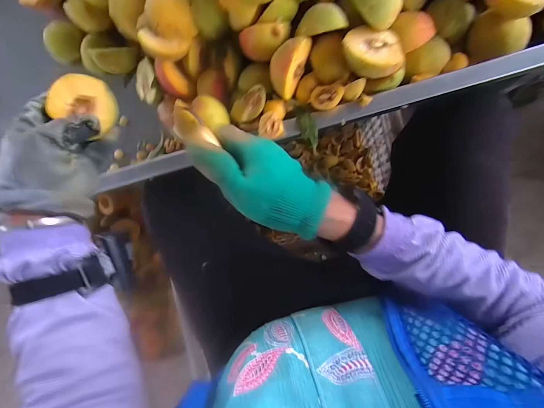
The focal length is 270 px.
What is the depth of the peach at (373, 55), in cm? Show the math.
Endpoints: (343, 52), (403, 52)
Real size ≈ 6.5 cm
Size in the image = 403 − 343 = 60 px
Distance from the camera = focal length × real size ÷ size in the image = 270 × 6.5 ÷ 60 = 29.2 cm
